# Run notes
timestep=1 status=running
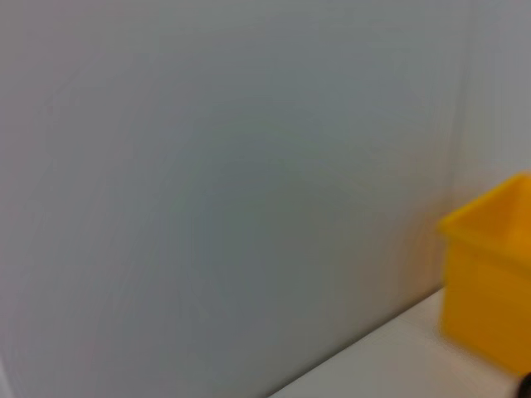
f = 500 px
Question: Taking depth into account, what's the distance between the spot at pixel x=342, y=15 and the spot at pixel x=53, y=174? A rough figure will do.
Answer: 0.21 metres

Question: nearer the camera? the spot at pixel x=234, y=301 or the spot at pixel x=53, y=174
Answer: The spot at pixel x=53, y=174

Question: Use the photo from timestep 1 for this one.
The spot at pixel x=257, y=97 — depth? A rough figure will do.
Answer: 0.33 metres

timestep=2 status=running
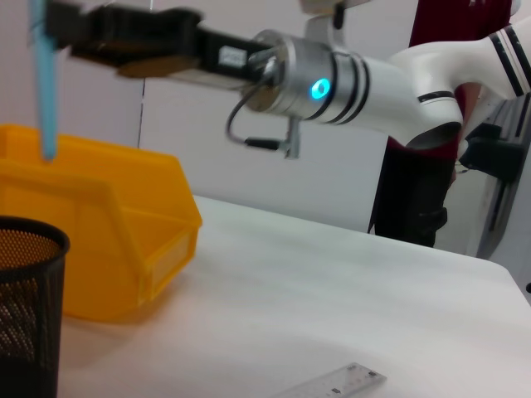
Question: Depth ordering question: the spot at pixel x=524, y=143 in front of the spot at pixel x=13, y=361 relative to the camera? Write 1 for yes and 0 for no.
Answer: 0

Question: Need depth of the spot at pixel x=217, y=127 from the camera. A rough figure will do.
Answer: 0.82 metres

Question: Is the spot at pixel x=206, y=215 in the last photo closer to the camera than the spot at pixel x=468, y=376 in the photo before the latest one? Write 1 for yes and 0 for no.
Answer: 0

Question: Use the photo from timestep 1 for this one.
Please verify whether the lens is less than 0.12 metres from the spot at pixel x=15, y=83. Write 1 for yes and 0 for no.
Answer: 0

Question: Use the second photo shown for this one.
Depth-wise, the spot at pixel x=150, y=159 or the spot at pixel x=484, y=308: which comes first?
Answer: The spot at pixel x=150, y=159

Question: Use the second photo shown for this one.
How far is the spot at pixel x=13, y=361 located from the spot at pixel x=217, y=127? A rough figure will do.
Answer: 0.60 metres

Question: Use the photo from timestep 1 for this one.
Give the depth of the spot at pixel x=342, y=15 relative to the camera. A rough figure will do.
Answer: 0.35 metres

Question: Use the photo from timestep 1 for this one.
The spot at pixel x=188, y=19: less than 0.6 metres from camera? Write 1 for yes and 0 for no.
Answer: 1

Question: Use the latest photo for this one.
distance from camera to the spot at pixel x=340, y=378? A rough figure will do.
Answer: 0.39 metres

